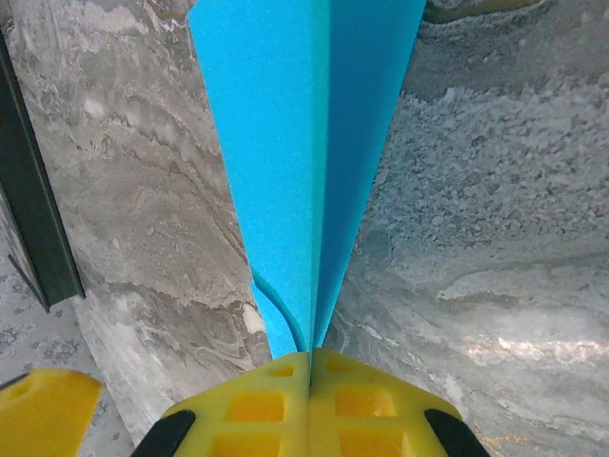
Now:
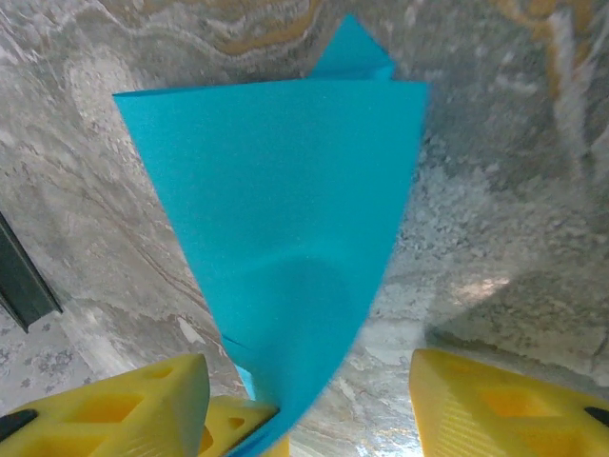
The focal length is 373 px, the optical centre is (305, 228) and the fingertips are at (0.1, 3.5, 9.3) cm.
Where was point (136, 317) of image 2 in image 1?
[185, 304]
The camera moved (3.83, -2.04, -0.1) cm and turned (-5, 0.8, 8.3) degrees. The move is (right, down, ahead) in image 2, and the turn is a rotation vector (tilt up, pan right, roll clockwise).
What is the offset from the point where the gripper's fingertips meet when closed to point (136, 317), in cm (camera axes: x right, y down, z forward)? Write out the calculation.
In image 1: (185, 304)
Lens distortion: small
Without the rotation = (185, 304) rotated by (5, -0.8, -8.3) degrees = (191, 288)
Shift in x = 191 - 136 = 55 px
Pixels from centre = 191 - 305 = -114 px
Depth = (focal length × move right - pixels from centre × move ahead) / shift = (373 × 3.83 - (-114) × (-0.1)) / 55 = (1428.59 - 11.4) / 55 = 1417.19 / 55 = 25.8 cm
Right of the camera = (x - centre x) × depth / focal length = (136 - 305) × 25.8 / 373 = -11.7 cm
Down from the camera = (y - centre y) × depth / focal length = (317 - 228) × 25.8 / 373 = 6.2 cm
From the fingertips = (right, down, depth) - fingertips = (-11.7, 6.2, 25.8) - (0.1, 3.5, 9.3) = (-11.8, 2.7, 16.5) cm
Between the fingers? no
